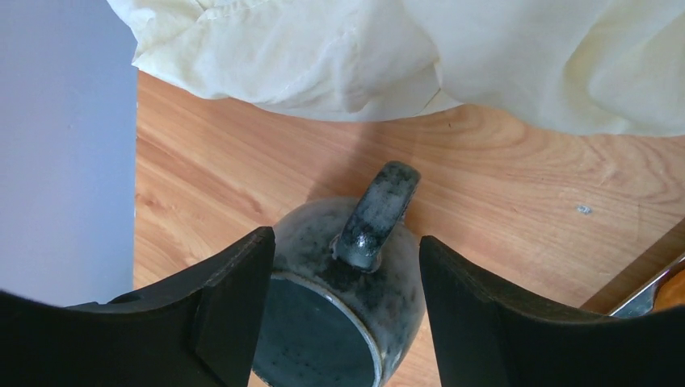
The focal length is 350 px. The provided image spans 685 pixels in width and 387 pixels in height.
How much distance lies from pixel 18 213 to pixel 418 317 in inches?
10.85

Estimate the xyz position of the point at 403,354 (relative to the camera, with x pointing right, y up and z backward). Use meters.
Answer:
(0.025, -0.071, -0.157)

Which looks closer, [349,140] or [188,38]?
[188,38]

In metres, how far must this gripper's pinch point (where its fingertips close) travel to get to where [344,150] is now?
0.074

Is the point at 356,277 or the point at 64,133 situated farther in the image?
the point at 64,133

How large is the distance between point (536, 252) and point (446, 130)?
8.3 centimetres

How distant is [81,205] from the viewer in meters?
0.270

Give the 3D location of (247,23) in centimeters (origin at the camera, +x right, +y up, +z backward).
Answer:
(-4.5, 7.7, -15.4)

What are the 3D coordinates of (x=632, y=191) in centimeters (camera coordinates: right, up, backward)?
(13.2, 0.3, -16.0)

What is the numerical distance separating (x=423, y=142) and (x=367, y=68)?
7.9cm

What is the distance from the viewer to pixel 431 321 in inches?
4.94

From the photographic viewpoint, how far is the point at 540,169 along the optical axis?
0.172 metres

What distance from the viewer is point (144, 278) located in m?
0.341

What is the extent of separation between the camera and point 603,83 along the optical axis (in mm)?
78

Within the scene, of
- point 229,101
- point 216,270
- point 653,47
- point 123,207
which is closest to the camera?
point 653,47

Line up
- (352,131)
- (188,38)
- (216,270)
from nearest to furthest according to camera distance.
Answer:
(216,270) < (188,38) < (352,131)

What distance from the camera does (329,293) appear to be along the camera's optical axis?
13.7 centimetres

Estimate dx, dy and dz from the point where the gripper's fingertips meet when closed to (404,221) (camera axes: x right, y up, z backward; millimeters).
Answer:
(34, 4, -61)

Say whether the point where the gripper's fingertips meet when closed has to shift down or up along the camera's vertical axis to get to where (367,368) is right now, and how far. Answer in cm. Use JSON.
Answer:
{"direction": "down", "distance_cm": 5.3}

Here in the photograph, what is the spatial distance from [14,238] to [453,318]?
30.6cm

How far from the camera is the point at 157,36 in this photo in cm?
16.9

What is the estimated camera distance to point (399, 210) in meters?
0.132

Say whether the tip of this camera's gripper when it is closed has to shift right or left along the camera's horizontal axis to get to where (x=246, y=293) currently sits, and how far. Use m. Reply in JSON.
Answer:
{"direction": "left", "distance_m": 0.032}

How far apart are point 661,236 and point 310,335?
0.170m

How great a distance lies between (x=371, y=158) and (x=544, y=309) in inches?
5.54

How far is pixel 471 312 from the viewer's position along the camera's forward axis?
0.087m

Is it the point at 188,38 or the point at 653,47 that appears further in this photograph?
the point at 188,38
